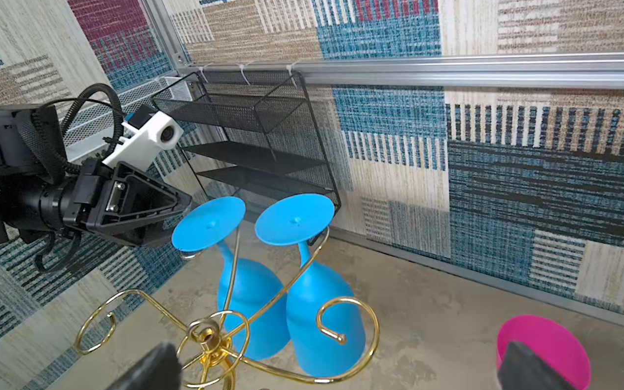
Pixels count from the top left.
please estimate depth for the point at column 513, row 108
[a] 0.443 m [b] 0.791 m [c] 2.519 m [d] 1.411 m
a
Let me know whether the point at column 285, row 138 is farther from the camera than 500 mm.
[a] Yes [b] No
a
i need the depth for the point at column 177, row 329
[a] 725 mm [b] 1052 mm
a
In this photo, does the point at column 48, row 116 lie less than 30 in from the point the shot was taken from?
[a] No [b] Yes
b
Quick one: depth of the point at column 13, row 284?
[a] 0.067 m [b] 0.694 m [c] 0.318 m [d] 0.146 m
b
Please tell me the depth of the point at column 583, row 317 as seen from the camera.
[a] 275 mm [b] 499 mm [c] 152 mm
b
